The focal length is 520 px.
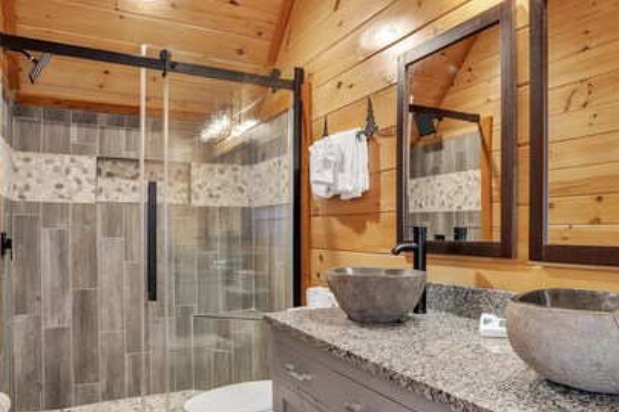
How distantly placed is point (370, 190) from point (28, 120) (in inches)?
97.4

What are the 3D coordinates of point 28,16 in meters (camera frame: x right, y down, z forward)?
(-1.43, -0.97, 2.99)

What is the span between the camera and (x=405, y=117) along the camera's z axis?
2.04 metres

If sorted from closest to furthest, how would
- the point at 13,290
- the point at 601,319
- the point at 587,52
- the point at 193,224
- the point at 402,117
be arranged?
the point at 601,319, the point at 587,52, the point at 402,117, the point at 193,224, the point at 13,290

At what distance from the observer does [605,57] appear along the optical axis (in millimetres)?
1273

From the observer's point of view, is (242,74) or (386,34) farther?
(242,74)

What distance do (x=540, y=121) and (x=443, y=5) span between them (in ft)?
2.28

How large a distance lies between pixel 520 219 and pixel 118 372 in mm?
3142

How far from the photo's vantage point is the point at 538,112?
143 centimetres

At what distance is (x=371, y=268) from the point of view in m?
2.04

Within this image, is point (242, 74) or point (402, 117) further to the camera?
point (242, 74)

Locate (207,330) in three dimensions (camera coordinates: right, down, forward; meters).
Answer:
(-0.54, 0.67, 2.86)

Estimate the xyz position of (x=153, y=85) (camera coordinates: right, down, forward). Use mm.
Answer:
(-802, -630, 2926)

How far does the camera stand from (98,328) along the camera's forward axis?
3711mm

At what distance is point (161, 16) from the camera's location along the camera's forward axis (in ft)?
10.1

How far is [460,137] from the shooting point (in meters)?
1.75

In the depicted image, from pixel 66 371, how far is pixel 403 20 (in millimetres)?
3091

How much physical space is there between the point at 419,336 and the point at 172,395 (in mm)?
1864

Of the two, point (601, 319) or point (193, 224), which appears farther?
point (193, 224)

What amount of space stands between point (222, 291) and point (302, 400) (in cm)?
141

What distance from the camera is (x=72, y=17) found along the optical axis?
3.02 metres

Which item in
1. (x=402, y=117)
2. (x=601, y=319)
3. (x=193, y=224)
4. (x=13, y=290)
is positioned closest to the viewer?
(x=601, y=319)

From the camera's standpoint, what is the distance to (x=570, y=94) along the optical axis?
136 cm
